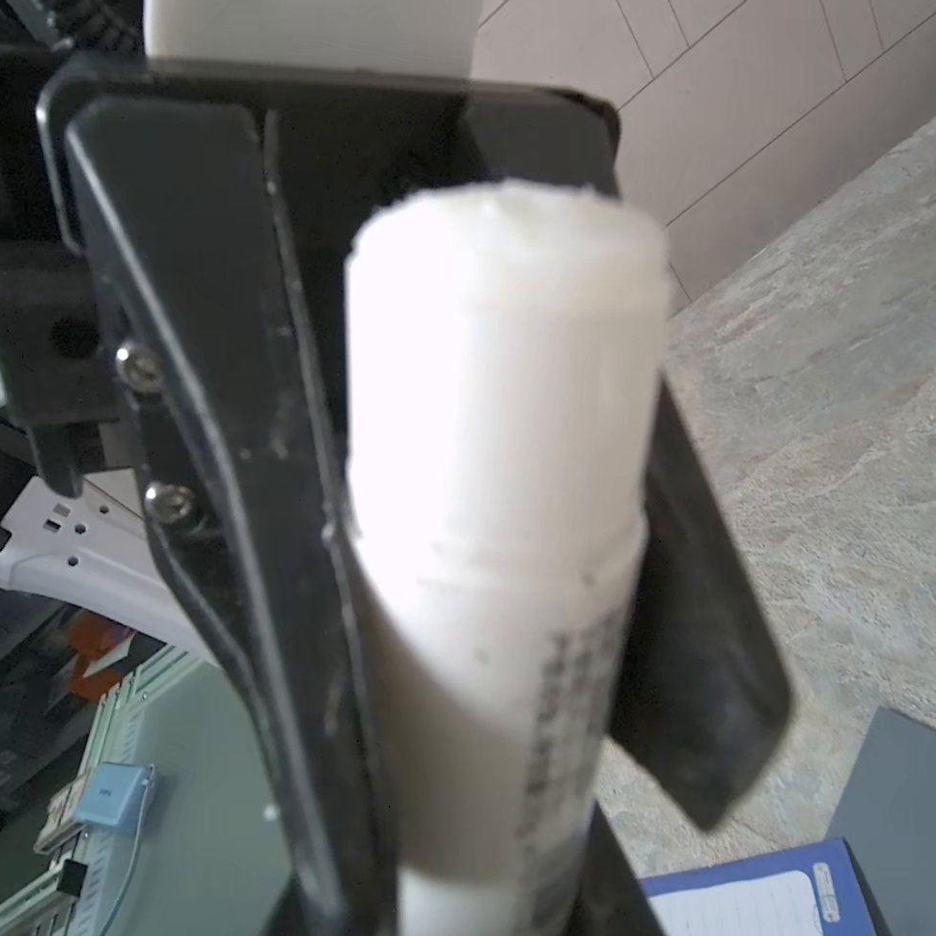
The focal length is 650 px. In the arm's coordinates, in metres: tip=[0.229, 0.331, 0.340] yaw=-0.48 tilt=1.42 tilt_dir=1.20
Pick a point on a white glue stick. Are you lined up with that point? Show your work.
White glue stick: at (506, 281)
Spot straight below the gripper: below the picture
Gap right in the picture ≈ 0.051 m
Gap up in the picture ≈ -0.009 m (measured parallel to the ground, though from here the point appears above the landing spot)
Picture right, in the arm's axes = (cos(yaw), sin(yaw)) = (cos(-0.48), sin(-0.48)) = (0.887, -0.462)
Picture up, in the arm's axes = (-sin(yaw), cos(yaw)) = (0.462, 0.887)
Move = gap right × picture right + gap up × picture up = 0.051 × (0.887, -0.462) + (-0.009) × (0.462, 0.887) = (0.041, -0.032) m
New position = tip + move = (0.229, 0.331) + (0.041, -0.032) = (0.270, 0.299) m
Length of the move = √(0.041² + (-0.032)²) = 0.052 m
Lined up (within 0.02 m)? 0.052 ≥ 0.02, so no
